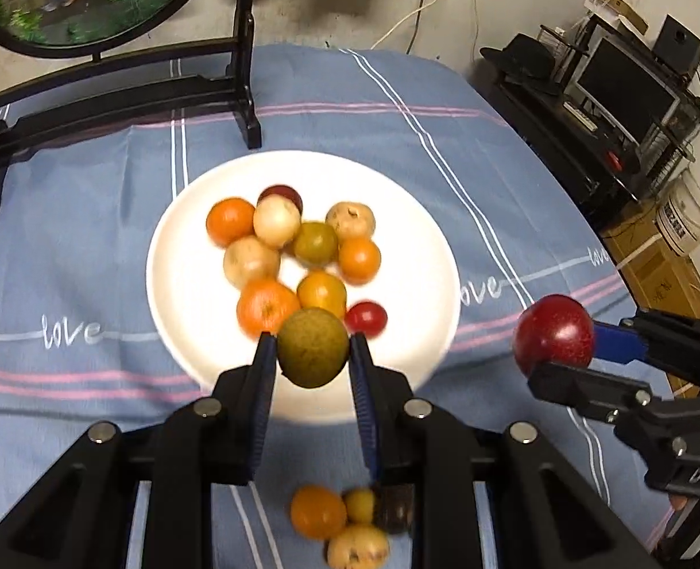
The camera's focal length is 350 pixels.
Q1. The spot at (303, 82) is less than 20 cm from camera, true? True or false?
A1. false

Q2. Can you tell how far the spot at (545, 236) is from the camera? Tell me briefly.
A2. 39.5 cm from the camera.

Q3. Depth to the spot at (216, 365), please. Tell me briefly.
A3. The spot at (216, 365) sits about 22.9 cm away.

